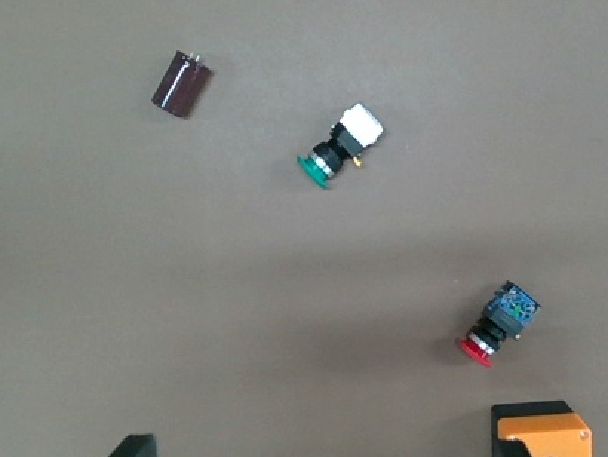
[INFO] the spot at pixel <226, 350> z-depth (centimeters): 56.8
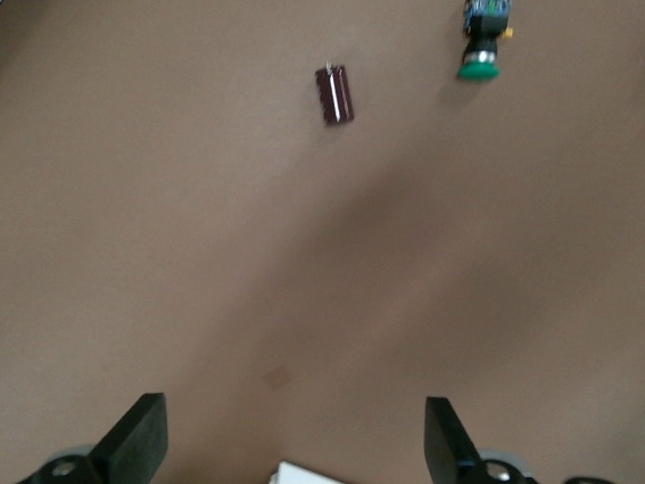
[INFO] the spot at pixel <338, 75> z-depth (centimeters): 41.7
